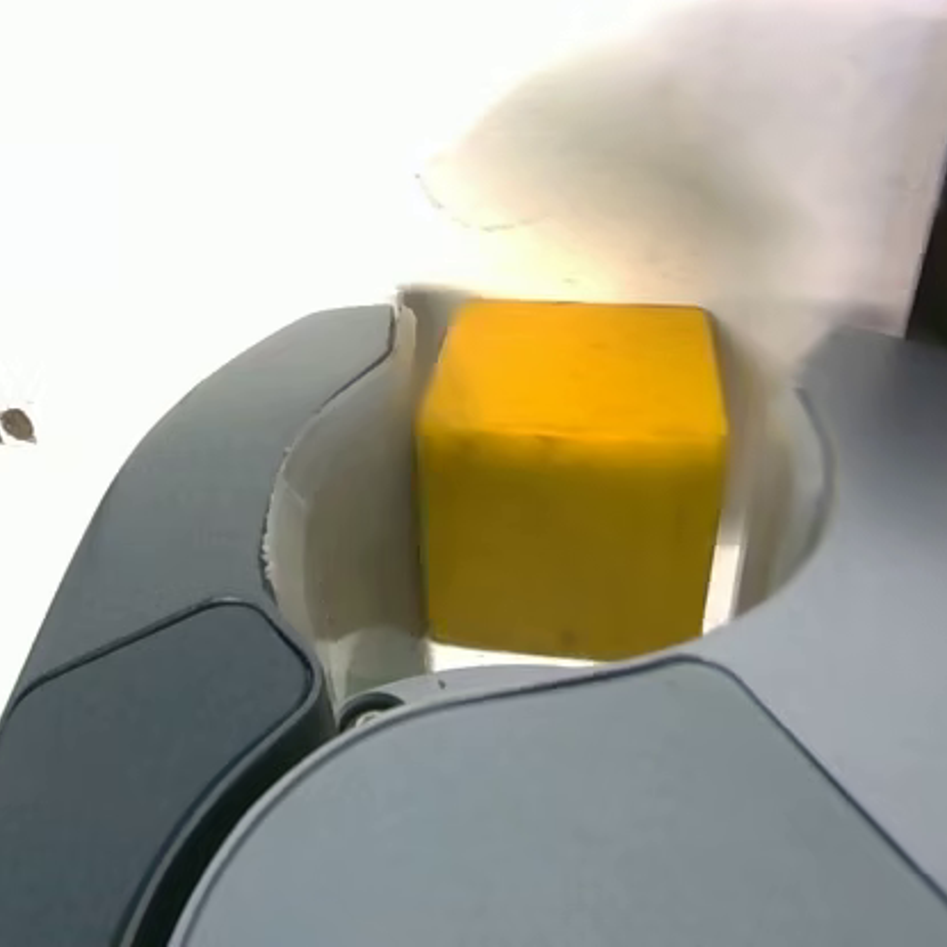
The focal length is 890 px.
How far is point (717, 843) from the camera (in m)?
0.051
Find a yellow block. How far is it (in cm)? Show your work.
Pixel: (571, 494)
Edges: (416, 474), (724, 486)
Apparent size = √((724 - 416)² + (486 - 474)²) = 308 px
Real size ≈ 4.0 cm
Distance = focal length × real size / apparent size = 890 × 4.0 / 308 = 11.6 cm
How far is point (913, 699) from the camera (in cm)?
5.8
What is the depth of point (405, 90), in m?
0.134
